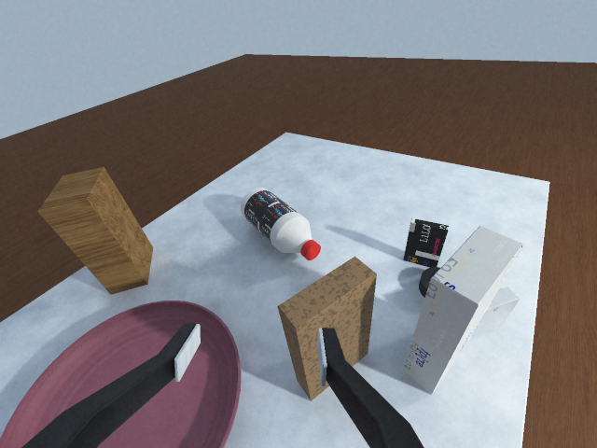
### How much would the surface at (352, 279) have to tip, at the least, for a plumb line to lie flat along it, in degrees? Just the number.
90

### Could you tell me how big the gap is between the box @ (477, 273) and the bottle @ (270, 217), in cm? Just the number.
18.5

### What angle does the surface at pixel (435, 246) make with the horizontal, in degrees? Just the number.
90

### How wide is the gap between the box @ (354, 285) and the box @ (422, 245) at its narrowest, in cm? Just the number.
15.6

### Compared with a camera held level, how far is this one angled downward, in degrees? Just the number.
40

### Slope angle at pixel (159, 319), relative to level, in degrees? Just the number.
30

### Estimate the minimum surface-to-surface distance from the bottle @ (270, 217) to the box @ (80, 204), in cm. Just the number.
17.5

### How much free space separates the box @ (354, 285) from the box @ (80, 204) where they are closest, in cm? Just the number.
29.4

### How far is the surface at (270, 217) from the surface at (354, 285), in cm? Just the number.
25.2

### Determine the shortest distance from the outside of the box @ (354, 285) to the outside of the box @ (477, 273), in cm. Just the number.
4.2

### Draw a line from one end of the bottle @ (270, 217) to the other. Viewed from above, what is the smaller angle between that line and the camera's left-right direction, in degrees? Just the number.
53

